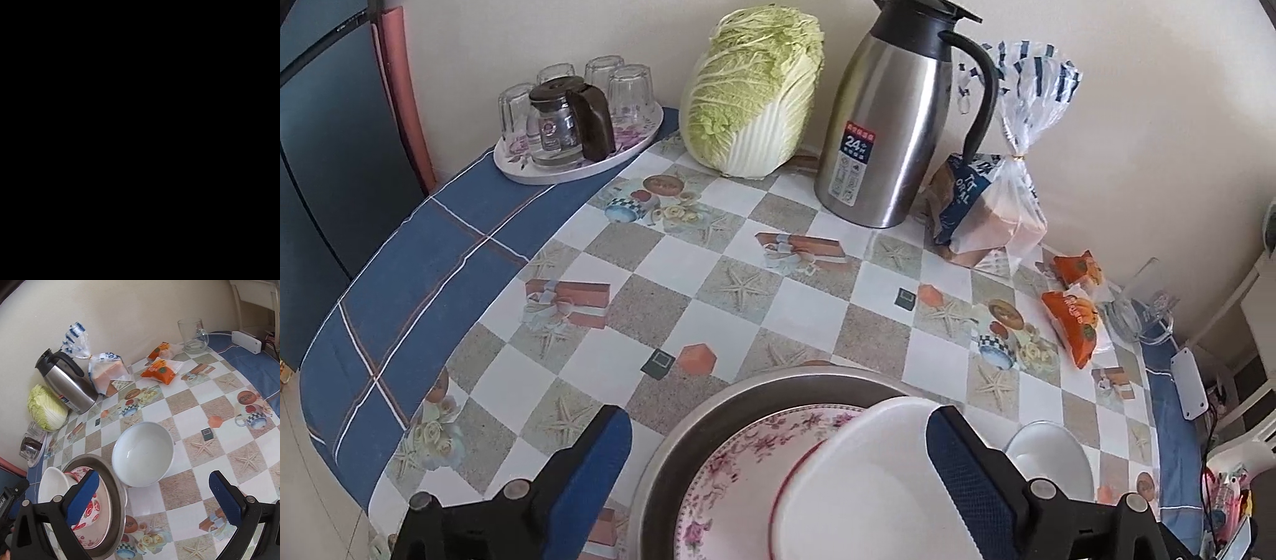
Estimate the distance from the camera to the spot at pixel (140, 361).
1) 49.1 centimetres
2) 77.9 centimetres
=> 1
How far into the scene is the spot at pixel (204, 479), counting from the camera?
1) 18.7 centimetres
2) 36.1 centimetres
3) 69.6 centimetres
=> 1
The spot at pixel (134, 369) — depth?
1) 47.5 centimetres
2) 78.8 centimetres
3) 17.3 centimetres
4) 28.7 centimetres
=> 1
